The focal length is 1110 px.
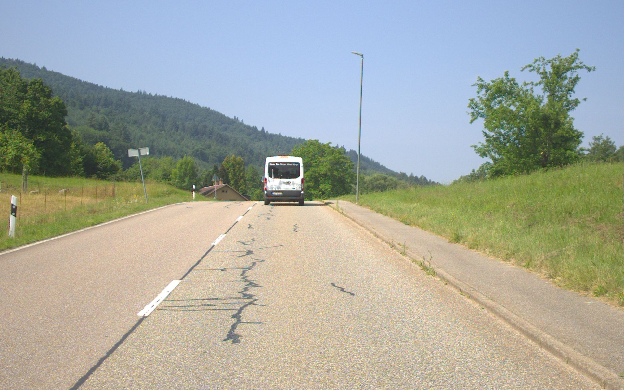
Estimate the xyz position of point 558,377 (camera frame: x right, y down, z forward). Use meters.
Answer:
(1.89, 1.40, 8.45)

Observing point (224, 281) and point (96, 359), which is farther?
point (224, 281)

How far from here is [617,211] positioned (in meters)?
18.4

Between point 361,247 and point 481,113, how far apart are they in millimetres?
32653

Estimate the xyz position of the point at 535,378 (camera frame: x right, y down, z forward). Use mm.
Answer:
(1729, 1422, 8526)

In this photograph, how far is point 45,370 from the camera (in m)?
8.90

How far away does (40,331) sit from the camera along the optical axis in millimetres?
11173

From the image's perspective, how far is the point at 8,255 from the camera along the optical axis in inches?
819

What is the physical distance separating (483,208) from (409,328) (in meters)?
17.6

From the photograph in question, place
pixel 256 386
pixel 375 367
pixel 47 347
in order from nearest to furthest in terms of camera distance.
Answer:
1. pixel 256 386
2. pixel 375 367
3. pixel 47 347

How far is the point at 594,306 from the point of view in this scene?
1245 cm

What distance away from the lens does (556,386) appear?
8.21 m

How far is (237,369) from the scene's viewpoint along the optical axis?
9.02 meters

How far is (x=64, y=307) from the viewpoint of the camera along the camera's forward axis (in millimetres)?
13152

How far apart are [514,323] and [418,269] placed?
22.2 ft

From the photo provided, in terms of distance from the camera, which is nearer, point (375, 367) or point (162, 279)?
point (375, 367)

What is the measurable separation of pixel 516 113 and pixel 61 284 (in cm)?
3955

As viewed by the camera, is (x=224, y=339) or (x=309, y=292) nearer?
(x=224, y=339)

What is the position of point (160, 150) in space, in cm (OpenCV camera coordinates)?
(-724, -193, 5384)

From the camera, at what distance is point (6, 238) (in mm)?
25454

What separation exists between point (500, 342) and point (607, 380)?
92.3 inches

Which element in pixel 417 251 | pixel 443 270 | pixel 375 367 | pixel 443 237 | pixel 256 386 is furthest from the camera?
pixel 443 237

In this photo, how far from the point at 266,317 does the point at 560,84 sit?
43.5m
